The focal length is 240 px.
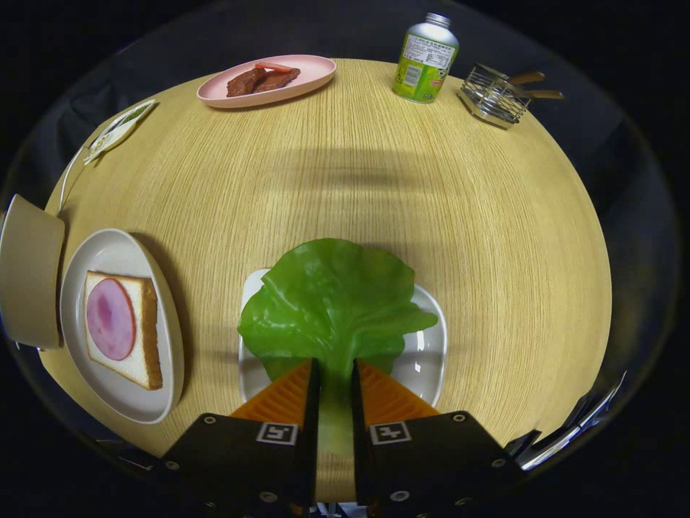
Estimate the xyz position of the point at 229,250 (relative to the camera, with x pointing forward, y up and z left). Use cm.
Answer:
(17.4, 0.9, 9.2)

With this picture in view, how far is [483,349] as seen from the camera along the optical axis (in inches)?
6.29

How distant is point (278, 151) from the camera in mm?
206

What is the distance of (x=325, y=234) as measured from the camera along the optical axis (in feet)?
0.59

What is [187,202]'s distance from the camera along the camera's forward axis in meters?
0.18

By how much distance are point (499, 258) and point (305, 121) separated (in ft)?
0.85

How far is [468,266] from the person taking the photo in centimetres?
18.0

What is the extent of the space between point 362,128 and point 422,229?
0.15m

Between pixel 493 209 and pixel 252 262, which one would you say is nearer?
pixel 252 262

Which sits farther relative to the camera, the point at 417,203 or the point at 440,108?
the point at 440,108

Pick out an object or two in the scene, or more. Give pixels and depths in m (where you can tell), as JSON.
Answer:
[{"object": "green-labelled bottle", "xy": [425, 60]}, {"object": "sachet", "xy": [118, 128]}, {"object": "oval white plate", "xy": [113, 252]}, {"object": "green lettuce leaf", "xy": [333, 298], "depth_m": 0.142}, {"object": "beige bowl", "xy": [29, 273]}, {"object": "round wooden table", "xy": [373, 186], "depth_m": 0.197}]

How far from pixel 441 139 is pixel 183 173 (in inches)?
11.53

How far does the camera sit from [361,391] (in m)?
0.10

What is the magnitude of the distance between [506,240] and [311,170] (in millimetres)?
200

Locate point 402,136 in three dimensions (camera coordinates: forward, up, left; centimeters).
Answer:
(22.2, 15.5, -6.4)

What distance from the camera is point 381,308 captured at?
14.5 cm

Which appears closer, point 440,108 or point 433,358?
point 433,358

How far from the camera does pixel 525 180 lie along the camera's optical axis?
8.68 inches
